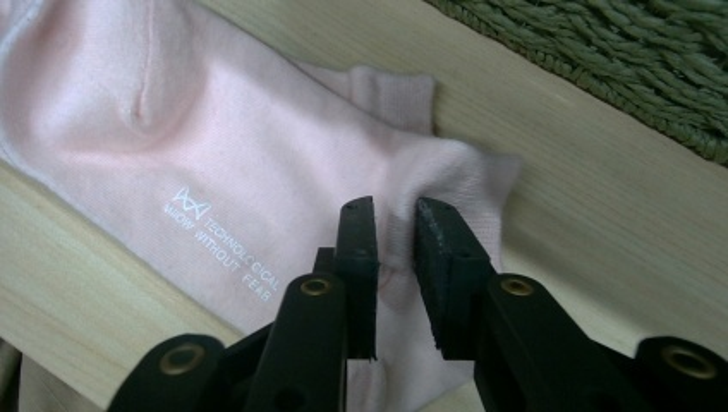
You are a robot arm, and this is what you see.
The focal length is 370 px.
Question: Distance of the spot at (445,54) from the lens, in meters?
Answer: 0.130 meters

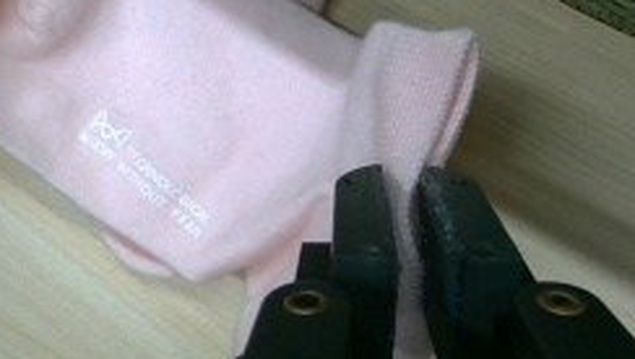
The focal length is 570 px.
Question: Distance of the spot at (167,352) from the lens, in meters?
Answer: 0.166 meters

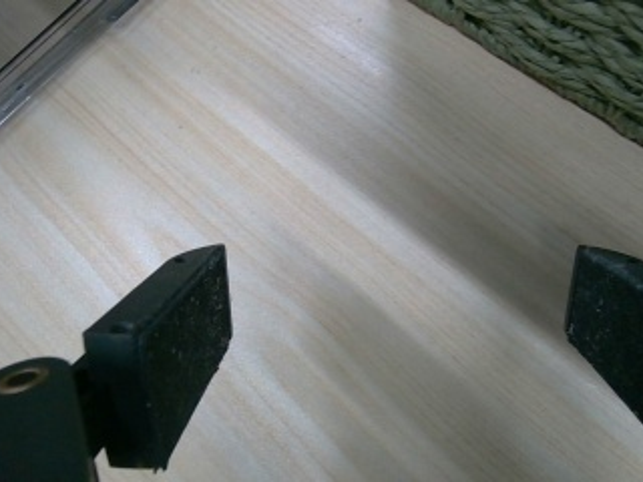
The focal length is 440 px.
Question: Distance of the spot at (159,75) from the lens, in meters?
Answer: 0.158 meters

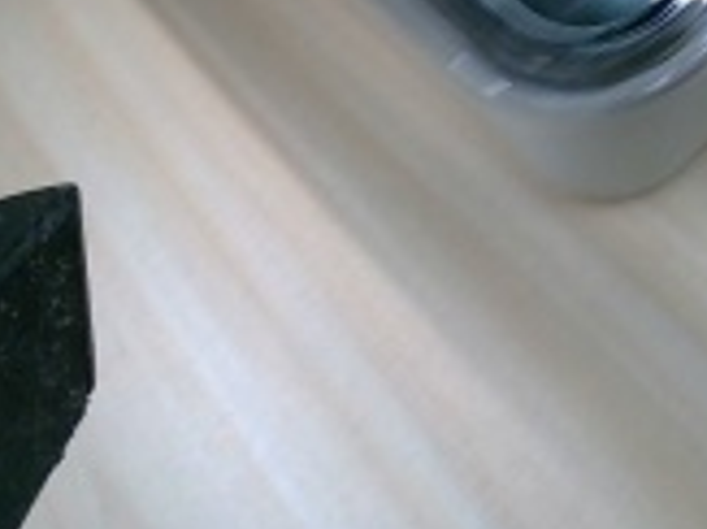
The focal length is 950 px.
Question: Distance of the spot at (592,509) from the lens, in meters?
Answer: 0.221 meters

